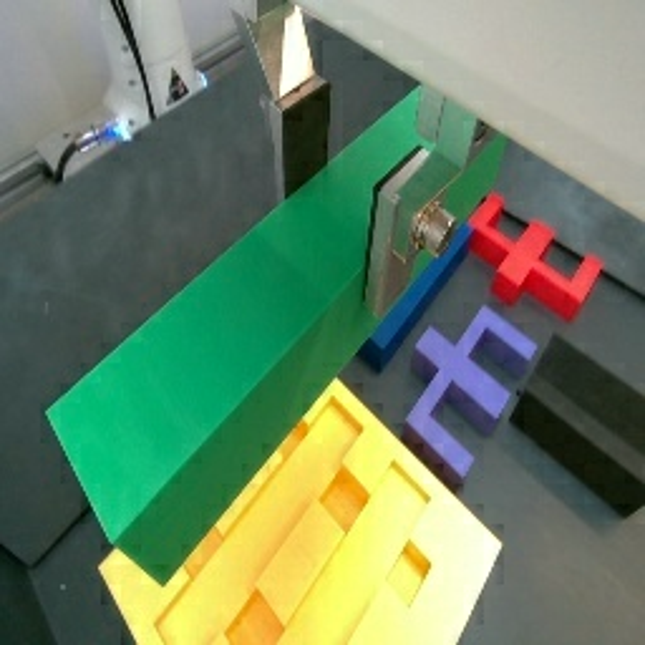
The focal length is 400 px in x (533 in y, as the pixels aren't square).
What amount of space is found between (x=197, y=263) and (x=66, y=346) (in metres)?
0.143

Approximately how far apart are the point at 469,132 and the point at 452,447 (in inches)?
12.43

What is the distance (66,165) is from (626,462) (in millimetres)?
786

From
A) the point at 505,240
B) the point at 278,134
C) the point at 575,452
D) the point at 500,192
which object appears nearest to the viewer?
the point at 278,134

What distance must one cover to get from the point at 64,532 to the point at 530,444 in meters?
0.472

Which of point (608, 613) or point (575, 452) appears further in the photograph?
point (575, 452)

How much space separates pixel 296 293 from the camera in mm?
139

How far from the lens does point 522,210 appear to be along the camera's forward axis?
1.851 ft

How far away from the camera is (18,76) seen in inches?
29.22

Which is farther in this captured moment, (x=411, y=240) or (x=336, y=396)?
(x=336, y=396)

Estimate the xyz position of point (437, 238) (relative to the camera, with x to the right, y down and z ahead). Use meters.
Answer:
(0.035, -0.019, 0.114)

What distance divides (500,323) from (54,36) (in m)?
0.884

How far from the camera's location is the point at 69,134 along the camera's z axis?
27.50 inches

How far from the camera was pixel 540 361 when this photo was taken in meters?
0.439

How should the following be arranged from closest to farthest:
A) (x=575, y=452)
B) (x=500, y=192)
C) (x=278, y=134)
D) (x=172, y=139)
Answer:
(x=278, y=134) < (x=575, y=452) < (x=172, y=139) < (x=500, y=192)

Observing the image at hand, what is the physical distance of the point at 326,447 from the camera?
0.368m

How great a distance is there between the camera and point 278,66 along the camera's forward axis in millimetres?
137

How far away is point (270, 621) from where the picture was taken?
314 millimetres

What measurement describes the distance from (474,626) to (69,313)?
426mm

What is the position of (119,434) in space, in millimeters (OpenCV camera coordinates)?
(-55, 23, 111)

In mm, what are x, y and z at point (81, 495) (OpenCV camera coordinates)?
(-227, 124, 382)

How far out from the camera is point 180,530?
121mm

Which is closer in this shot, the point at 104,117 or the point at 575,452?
the point at 575,452
